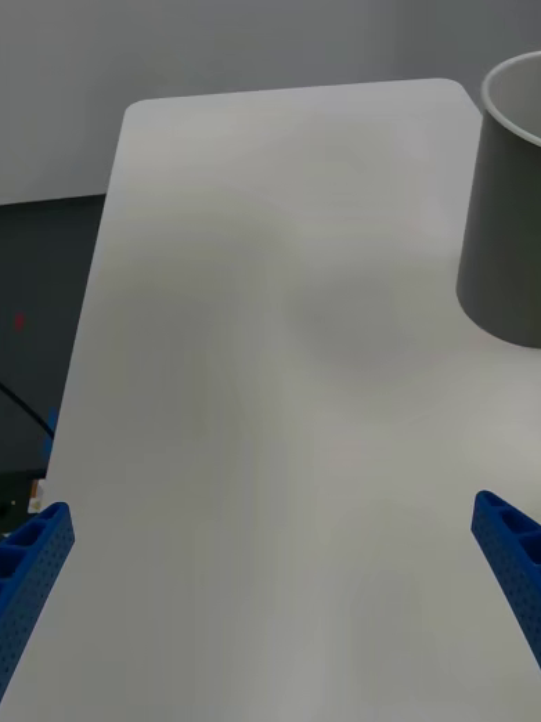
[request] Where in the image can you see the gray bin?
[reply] column 537, row 221
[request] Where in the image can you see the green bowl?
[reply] No green bowl visible.
